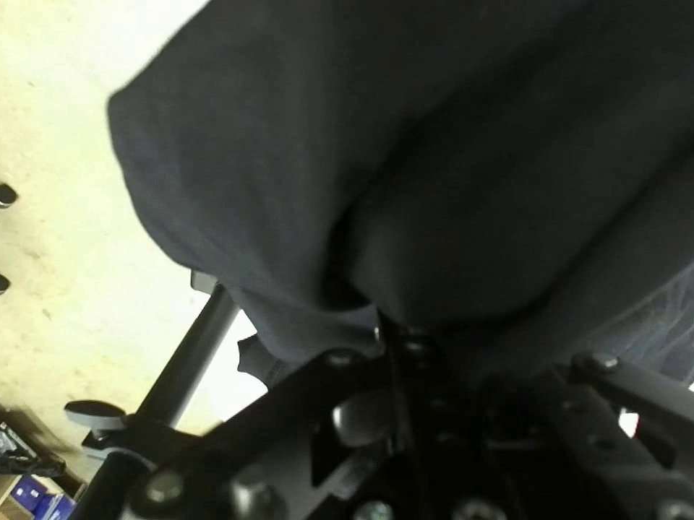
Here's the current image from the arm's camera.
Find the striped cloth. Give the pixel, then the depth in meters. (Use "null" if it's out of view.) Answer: null
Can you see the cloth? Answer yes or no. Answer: yes
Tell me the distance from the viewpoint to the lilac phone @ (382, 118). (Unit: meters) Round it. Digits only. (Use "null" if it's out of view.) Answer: null
